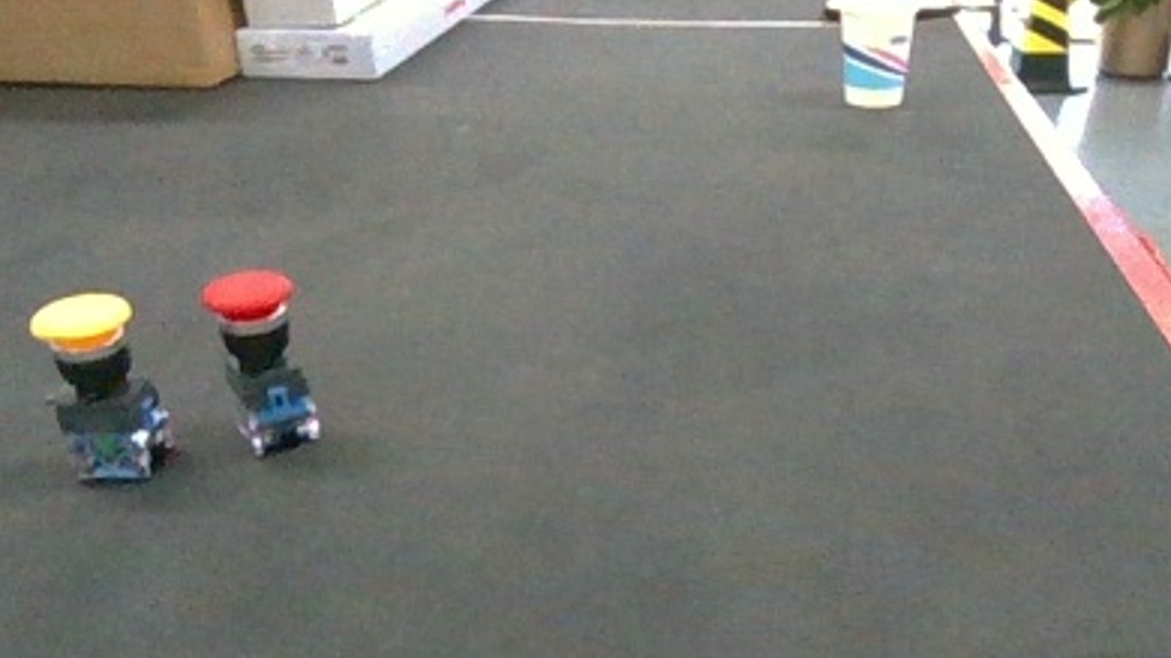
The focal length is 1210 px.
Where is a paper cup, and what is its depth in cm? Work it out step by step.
Position in the image: (875, 28)
Endpoints: (876, 1), (876, 106)
Size in the image = 106 - 1 = 105 px
Real size ≈ 9.1 cm
Distance from the camera = focal length * real size / size in the image = 1210 * 9.1 / 105 = 104.9 cm
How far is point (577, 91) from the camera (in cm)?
113.8
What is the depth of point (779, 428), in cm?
59.5
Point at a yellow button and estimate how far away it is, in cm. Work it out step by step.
Position in the image: (79, 322)
Endpoints: (31, 322), (127, 322)
Size in the image = 127 - 31 = 96 px
Real size ≈ 3.8 cm
Distance from the camera = focal length * real size / size in the image = 1210 * 3.8 / 96 = 47.9 cm
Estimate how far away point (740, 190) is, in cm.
90.8
